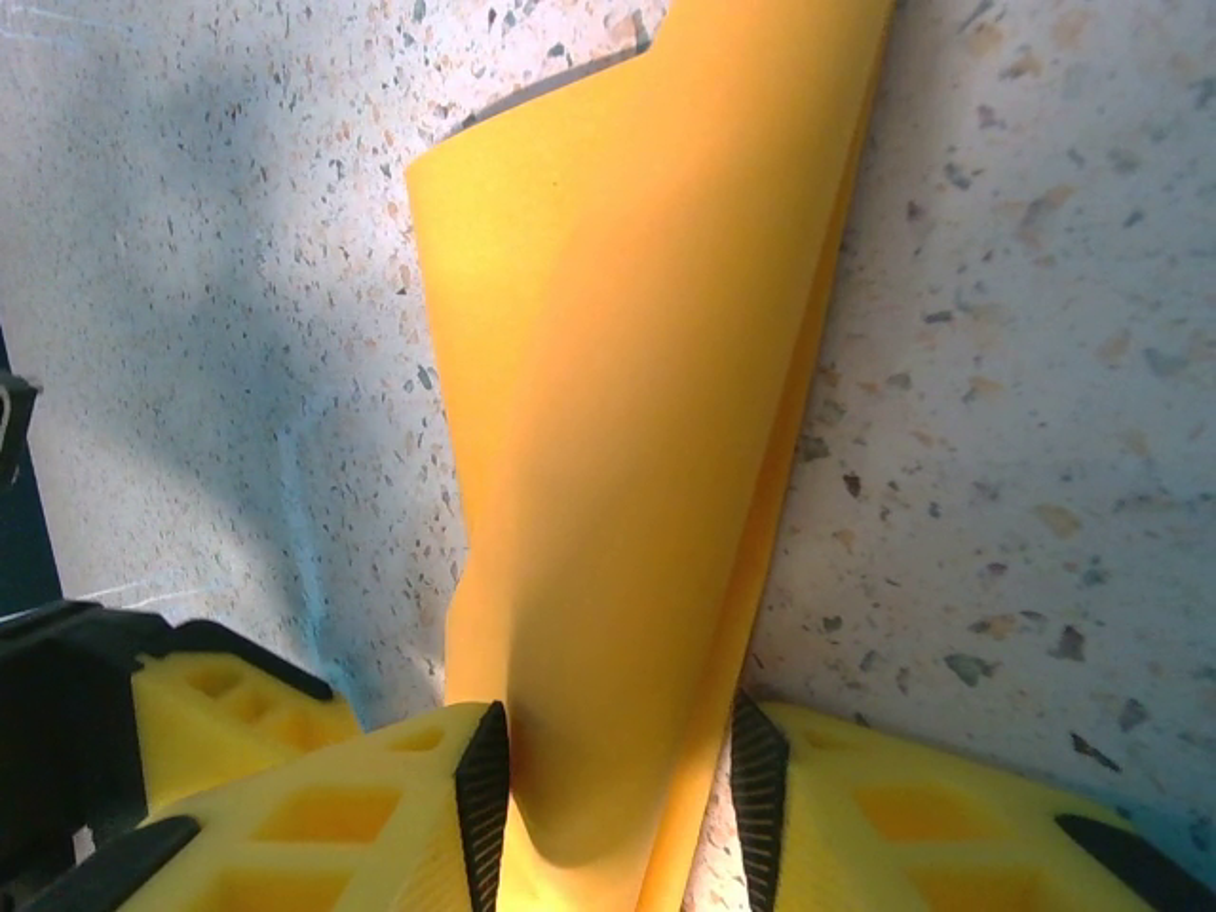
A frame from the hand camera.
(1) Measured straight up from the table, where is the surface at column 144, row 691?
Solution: Approximately 4.4 cm
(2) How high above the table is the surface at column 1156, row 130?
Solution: Approximately 0.0 cm
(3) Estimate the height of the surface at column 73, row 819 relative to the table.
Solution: Approximately 5.8 cm
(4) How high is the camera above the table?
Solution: Approximately 7.1 cm
